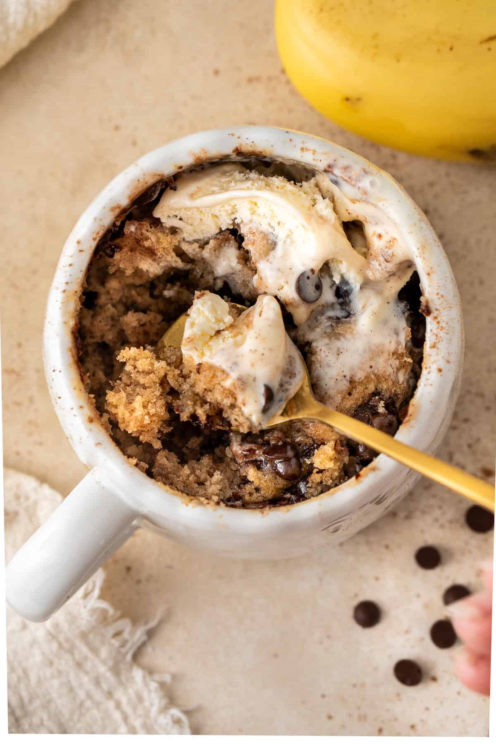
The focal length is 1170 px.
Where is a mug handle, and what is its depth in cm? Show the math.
Position in the image: (67, 548)
Edge pixels: (15, 611), (115, 492)
Apparent size = sqrt((115 - 15)^2 + (611 - 492)^2) = 155 px
Actual size ≈ 3.4 cm
Distance from the camera = focal length * actual size / apparent size = 1170 * 3.4 / 155 = 25.7 cm
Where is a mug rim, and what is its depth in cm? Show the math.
Position in the image: (352, 185)
Edge pixels: (49, 385), (454, 277)
Apparent size = sqrt((454 - 49)^2 + (385 - 277)^2) = 419 px
Actual size ≈ 9.5 cm
Distance from the camera = focal length * actual size / apparent size = 1170 * 9.5 / 419 = 26.5 cm
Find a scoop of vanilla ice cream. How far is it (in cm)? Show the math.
Position in the image: (307, 265)
Edge pixels: (204, 170), (403, 357)
Apparent size = sqrt((403 - 204)^2 + (357 - 170)^2) = 273 px
Actual size ≈ 6.3 cm
Distance from the camera = focal length * actual size / apparent size = 1170 * 6.3 / 273 = 27.0 cm
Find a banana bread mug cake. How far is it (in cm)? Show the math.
Position in the image: (239, 357)
Edge pixels: (35, 617), (377, 171)
Apparent size = sqrt((377 - 35)^2 + (617 - 171)^2) = 562 px
Actual size ≈ 13.0 cm
Distance from the camera = focal length * actual size / apparent size = 1170 * 13.0 / 562 = 27.1 cm
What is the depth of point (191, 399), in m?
0.272
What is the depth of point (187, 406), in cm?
27.2
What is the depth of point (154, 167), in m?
0.272
